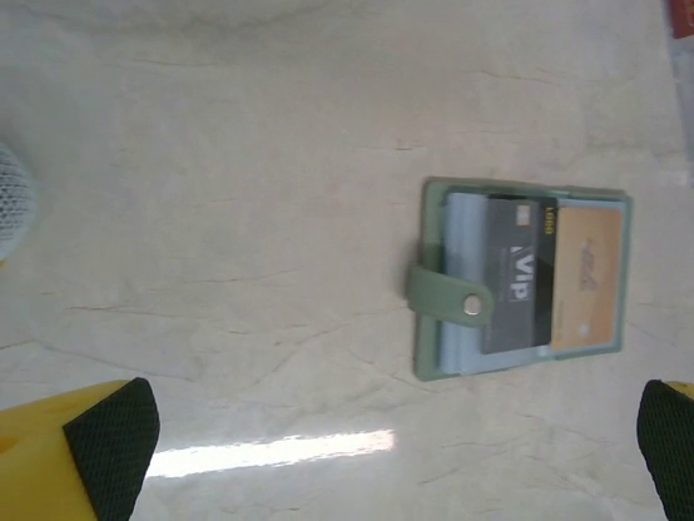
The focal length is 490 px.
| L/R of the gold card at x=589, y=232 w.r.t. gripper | right |
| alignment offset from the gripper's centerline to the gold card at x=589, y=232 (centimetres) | 12.0 to the right, 6.6 down |
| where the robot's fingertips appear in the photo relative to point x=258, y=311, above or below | below |
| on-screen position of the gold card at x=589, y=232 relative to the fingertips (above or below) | above |
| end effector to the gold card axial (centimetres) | 20.0 |
